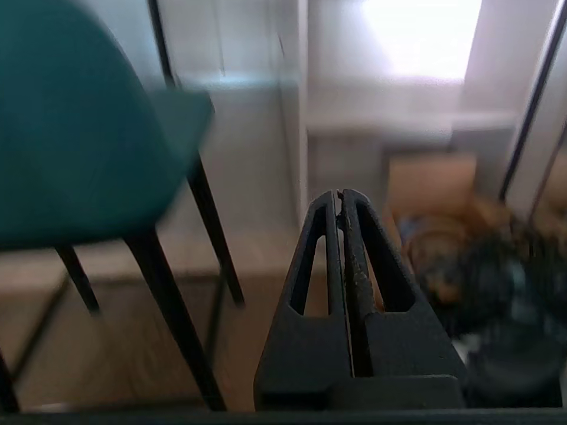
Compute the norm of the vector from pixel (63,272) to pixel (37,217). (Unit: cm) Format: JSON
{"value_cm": 89.1}
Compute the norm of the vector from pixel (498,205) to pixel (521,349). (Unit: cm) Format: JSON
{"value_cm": 57.5}
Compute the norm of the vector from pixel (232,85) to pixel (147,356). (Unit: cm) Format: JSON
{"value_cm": 203.2}
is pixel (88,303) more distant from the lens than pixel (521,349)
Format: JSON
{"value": true}
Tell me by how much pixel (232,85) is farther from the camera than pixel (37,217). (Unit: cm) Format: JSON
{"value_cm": 215.9}
